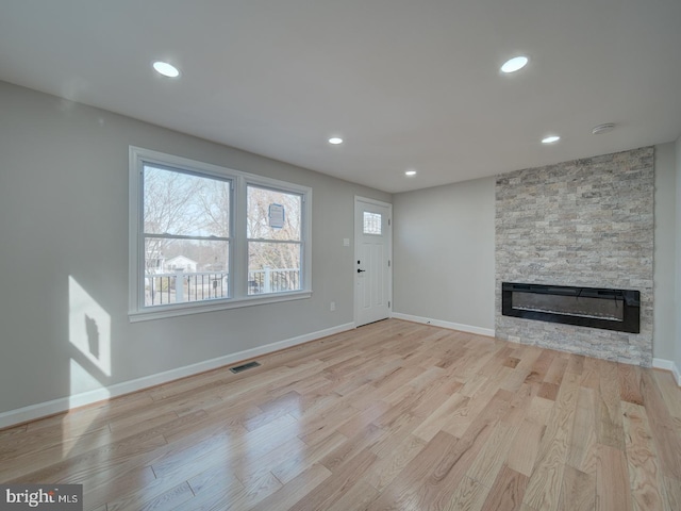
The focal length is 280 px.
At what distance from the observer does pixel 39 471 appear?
1587 millimetres

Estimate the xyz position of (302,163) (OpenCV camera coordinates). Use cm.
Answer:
(-50, -123, 369)

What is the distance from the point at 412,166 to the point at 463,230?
148cm

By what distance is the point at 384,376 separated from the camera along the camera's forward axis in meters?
2.85

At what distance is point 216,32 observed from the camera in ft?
5.03

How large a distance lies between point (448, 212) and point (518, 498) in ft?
12.8

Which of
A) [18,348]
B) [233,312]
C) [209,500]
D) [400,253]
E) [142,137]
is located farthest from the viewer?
[400,253]

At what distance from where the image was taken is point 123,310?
2.47 metres

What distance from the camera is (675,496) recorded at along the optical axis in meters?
1.44

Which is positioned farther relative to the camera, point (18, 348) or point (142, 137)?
point (142, 137)

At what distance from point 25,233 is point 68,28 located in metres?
1.49

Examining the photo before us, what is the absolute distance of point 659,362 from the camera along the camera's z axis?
3.08m

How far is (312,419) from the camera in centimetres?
210

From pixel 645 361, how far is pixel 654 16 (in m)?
3.51

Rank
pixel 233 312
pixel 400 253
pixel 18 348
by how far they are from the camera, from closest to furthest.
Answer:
pixel 18 348, pixel 233 312, pixel 400 253

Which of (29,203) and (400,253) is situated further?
(400,253)

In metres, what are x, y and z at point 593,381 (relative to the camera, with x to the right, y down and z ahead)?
(2.53, 1.26, 2.77)

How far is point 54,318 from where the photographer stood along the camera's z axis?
2164 millimetres

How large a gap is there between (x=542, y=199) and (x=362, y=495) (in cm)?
406

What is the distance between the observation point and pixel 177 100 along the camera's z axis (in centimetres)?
221

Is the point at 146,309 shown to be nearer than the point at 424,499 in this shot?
No

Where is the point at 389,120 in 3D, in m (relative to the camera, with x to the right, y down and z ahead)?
(0.45, -1.23, 2.52)

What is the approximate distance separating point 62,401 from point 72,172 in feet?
6.00
